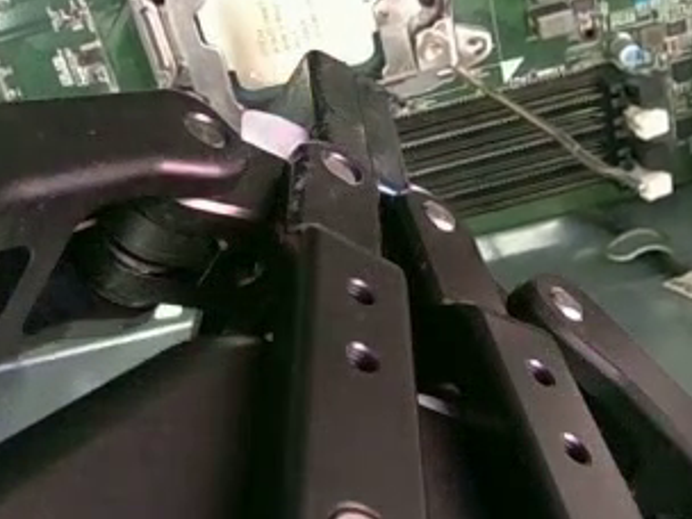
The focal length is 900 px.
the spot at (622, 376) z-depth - 0.11 m
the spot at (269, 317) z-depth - 0.10 m
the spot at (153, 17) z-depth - 0.24 m
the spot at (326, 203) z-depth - 0.12 m
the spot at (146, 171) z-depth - 0.10 m
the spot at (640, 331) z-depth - 0.25 m
